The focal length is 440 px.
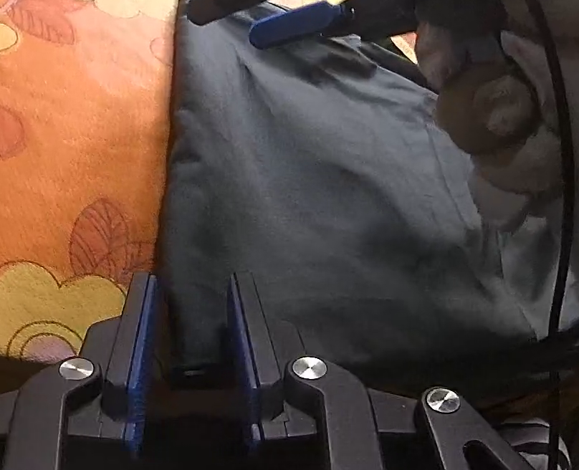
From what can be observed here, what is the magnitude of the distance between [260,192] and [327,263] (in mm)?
39

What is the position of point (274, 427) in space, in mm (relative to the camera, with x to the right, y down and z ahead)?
(-1, 34, 73)

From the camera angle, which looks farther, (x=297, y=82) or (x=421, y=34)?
(x=297, y=82)

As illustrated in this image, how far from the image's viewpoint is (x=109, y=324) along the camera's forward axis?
91mm

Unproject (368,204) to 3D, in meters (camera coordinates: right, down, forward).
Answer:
(0.038, -0.013, 0.205)

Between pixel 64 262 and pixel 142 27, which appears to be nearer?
pixel 64 262

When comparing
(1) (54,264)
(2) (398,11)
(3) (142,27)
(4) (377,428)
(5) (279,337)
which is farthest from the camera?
(3) (142,27)

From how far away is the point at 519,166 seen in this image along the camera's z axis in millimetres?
127

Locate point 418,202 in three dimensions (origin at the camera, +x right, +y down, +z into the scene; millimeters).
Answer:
(69, -15, 225)

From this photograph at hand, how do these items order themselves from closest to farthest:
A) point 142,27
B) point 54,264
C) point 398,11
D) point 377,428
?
point 377,428 → point 54,264 → point 398,11 → point 142,27

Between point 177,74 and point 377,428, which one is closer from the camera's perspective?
point 377,428

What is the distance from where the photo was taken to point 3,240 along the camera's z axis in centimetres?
12.0

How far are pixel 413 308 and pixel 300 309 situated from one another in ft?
0.19

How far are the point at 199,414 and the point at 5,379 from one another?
5.8 cm

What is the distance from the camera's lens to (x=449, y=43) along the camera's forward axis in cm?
13.1

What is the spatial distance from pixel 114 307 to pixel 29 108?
9.5cm

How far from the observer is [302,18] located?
0.647 feet

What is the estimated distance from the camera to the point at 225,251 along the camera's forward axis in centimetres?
14.7

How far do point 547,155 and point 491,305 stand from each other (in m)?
0.11

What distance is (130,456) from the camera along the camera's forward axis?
65 mm

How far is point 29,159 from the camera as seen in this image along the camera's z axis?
0.462 ft

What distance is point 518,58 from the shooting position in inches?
4.59
